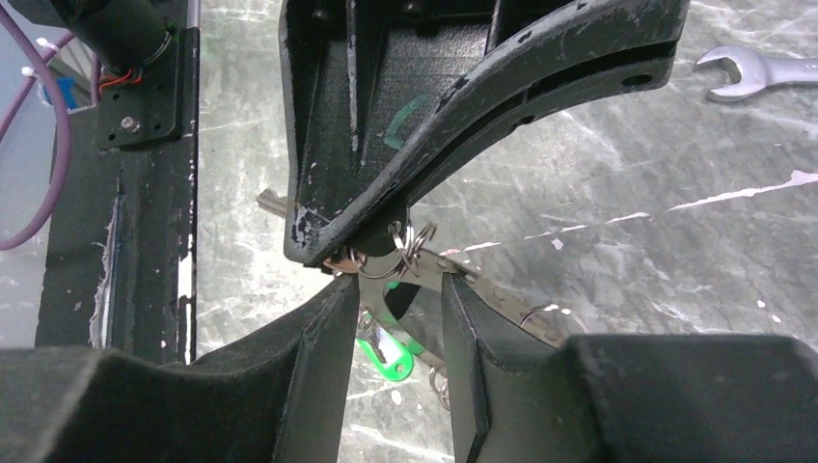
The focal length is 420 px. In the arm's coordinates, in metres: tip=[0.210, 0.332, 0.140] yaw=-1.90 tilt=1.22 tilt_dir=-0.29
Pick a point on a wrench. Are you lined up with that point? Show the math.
Wrench: at (759, 71)
Where the gripper would land, going straight down: (400, 282)
Error right in the picture ≈ 0.231 m
Error up in the picture ≈ 0.166 m
Picture right, in the arm's axes = (cos(yaw), sin(yaw)) = (cos(-1.90), sin(-1.90)) = (-0.323, -0.946)
Picture up, in the arm's axes = (-sin(yaw), cos(yaw)) = (0.946, -0.323)
Move = error right × picture right + error up × picture up = 0.231 × (-0.323, -0.946) + 0.166 × (0.946, -0.323) = (0.082, -0.272) m
New position = tip + move = (0.210, 0.332) + (0.082, -0.272) = (0.292, 0.060) m
Length of the move = √(0.082² + (-0.272)²) = 0.284 m
Lined up (within 0.02 m)? 0.284 ≥ 0.02, so no
